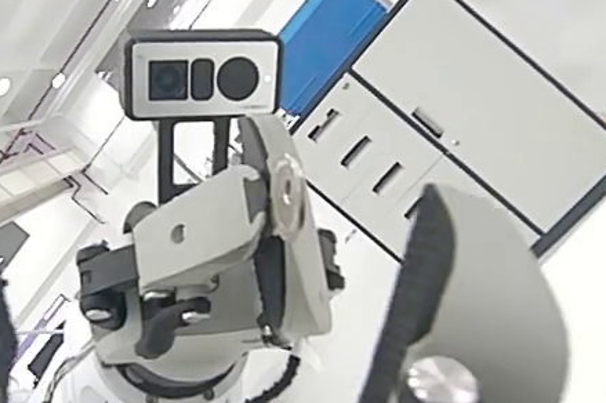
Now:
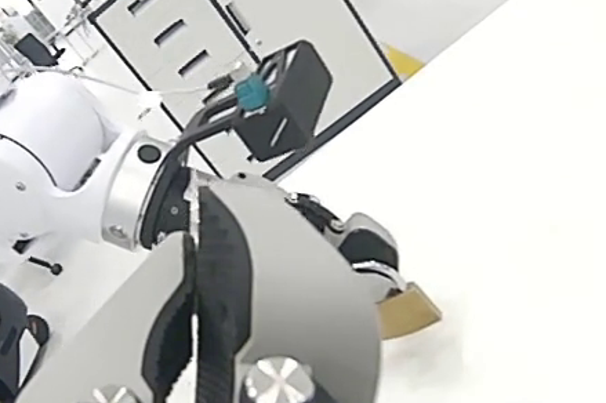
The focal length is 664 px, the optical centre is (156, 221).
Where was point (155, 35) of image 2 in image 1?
[341, 157]
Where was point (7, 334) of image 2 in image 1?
out of view
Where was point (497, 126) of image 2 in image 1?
out of view
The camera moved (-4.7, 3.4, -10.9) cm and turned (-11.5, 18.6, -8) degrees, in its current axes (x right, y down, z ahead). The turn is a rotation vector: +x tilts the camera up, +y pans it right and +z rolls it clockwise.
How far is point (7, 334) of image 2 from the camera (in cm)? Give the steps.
In image 1: out of view, so can't triangulate
Estimated depth ≈ 246.3 cm
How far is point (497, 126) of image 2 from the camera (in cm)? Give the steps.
In image 1: out of view, so can't triangulate
Estimated depth ≈ 52.8 cm
